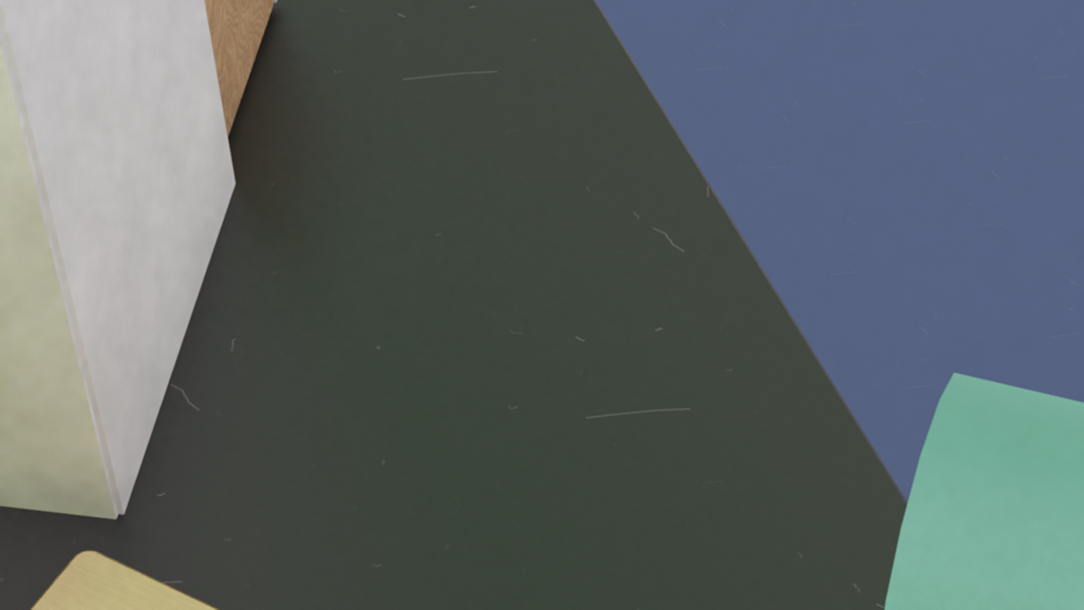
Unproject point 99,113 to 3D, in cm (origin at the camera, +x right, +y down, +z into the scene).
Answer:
(-21.3, -9.2, 144.0)

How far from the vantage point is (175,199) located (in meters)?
1.59

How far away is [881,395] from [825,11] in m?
0.53

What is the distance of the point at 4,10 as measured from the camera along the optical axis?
1289mm

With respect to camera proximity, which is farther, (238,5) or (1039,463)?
(238,5)

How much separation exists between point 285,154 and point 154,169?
188 millimetres

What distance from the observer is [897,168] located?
9.832 feet

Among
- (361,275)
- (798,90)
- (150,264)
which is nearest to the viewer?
(150,264)

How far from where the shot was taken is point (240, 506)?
1.55 metres

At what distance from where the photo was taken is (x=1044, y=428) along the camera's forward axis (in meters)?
0.96

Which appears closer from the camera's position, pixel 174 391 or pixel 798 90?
pixel 174 391

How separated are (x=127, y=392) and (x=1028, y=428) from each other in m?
0.69

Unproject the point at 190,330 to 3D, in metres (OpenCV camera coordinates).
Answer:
(-0.192, 0.014, 1.635)

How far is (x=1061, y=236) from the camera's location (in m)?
2.93

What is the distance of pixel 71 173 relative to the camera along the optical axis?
140.6 centimetres

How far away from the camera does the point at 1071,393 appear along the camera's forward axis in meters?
2.79

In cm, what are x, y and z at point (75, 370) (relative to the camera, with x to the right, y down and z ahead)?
(-22.8, 3.2, 146.2)

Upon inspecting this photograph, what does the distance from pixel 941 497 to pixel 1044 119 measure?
2.14 meters

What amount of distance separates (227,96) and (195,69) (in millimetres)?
114

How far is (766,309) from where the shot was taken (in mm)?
1628

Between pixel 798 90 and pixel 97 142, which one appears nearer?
pixel 97 142

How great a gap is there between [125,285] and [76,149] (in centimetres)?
12.2

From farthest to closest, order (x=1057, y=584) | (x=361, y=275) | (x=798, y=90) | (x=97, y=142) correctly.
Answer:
(x=798, y=90) > (x=361, y=275) > (x=97, y=142) > (x=1057, y=584)
